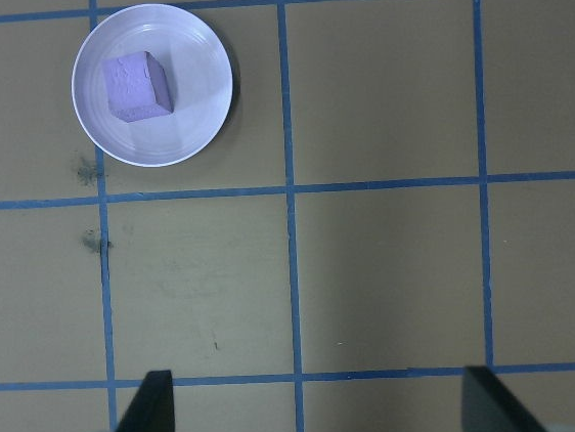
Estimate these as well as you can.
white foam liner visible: no
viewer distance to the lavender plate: 59.2 centimetres
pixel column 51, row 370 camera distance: 61.0 centimetres
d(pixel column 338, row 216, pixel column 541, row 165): 26.0 centimetres
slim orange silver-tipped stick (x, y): not in this picture
